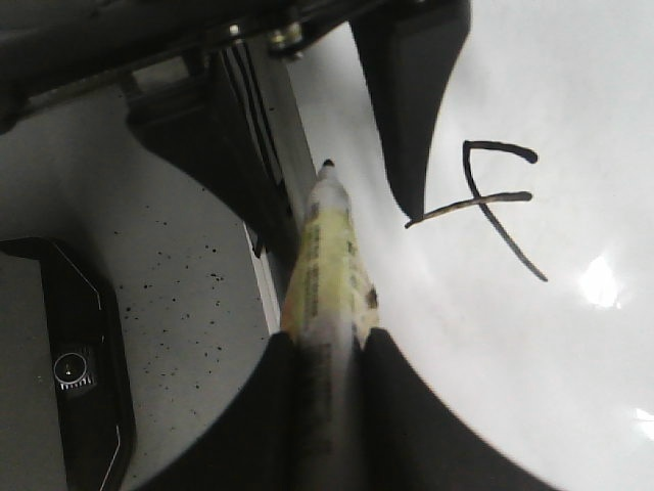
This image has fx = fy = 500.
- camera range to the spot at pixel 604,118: 8.0 inches.
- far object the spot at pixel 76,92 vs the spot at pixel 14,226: The spot at pixel 14,226.
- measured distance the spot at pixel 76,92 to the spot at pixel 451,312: 6.9 inches.
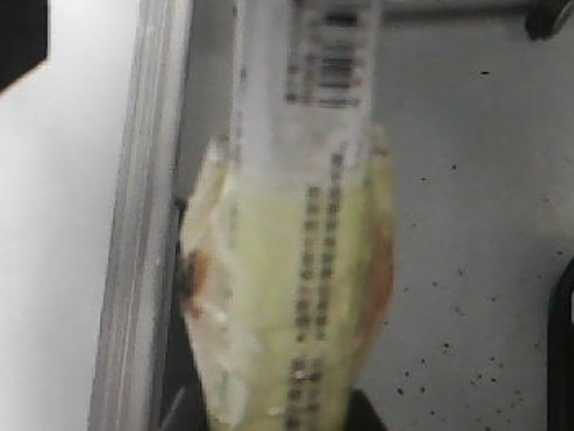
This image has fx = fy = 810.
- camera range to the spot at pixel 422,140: 43.3 inches.
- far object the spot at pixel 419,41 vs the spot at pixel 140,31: The spot at pixel 419,41.
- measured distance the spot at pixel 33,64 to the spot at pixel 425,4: 43.7 inches.
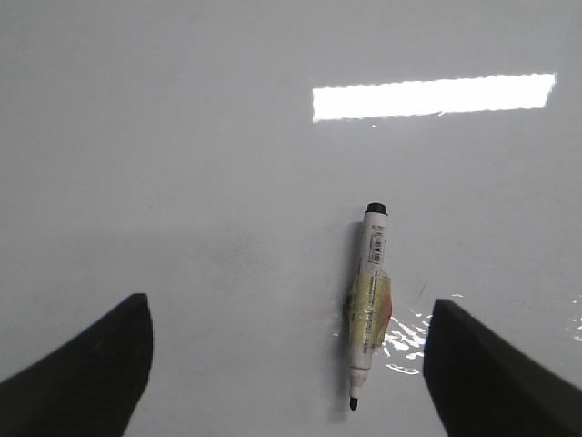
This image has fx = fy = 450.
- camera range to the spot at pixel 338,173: 13.2 inches.
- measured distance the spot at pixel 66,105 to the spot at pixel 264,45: 6.1 inches.
